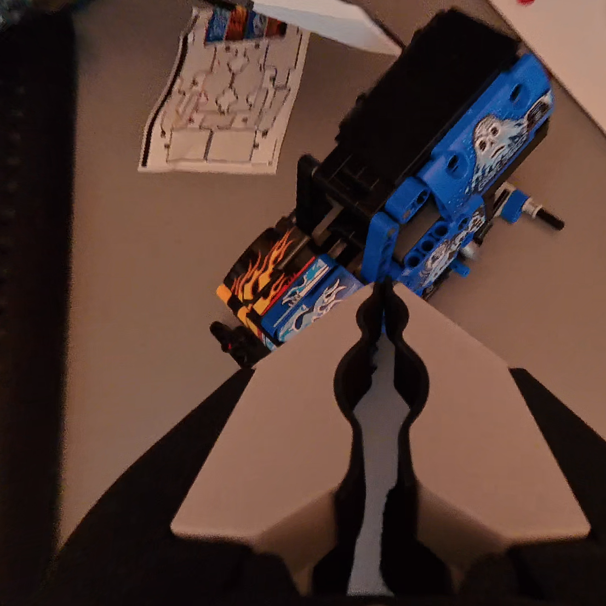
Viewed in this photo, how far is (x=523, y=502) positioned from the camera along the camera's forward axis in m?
0.061

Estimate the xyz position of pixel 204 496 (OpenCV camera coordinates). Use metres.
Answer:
(-0.014, 0.030, 0.070)

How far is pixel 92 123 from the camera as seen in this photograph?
37.5 cm

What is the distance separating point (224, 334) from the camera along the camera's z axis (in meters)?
0.241

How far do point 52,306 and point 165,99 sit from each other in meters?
0.165

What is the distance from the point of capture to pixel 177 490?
7.2 cm

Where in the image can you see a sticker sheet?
(221, 104)

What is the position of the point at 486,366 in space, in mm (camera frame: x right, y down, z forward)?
(40, 14, 89)

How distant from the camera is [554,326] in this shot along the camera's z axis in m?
0.191

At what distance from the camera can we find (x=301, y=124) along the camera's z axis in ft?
0.969

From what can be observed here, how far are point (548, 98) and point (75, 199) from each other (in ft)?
1.035

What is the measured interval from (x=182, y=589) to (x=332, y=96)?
292 millimetres

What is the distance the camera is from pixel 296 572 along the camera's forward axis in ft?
0.236

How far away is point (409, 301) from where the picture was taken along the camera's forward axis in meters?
0.116
